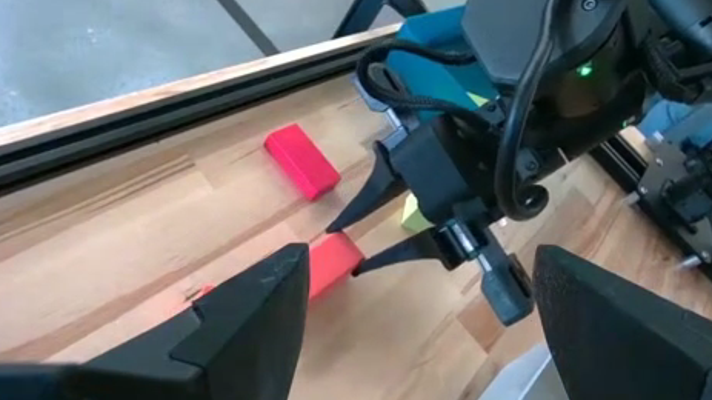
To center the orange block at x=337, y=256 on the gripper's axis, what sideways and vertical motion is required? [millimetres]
You'd move 44 millimetres left and 108 millimetres down.
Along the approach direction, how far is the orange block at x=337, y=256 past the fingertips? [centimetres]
20.7 centimetres forward.
